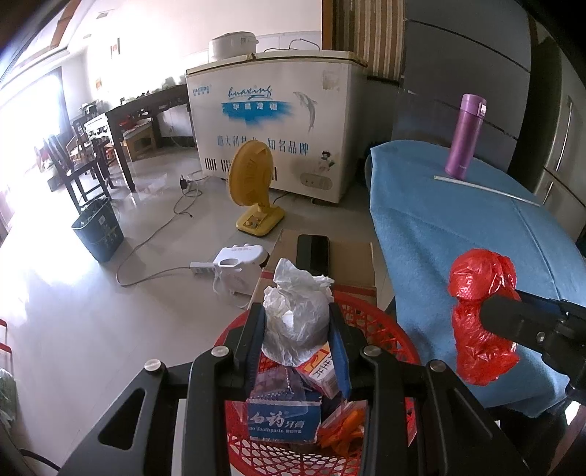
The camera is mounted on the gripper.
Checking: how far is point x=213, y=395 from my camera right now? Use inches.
about 2.1 inches
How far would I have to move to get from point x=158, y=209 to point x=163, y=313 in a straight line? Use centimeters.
about 88.9 centimeters
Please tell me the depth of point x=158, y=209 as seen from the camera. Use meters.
about 1.399 meters
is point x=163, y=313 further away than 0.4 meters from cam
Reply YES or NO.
YES
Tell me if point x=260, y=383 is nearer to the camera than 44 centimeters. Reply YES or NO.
YES
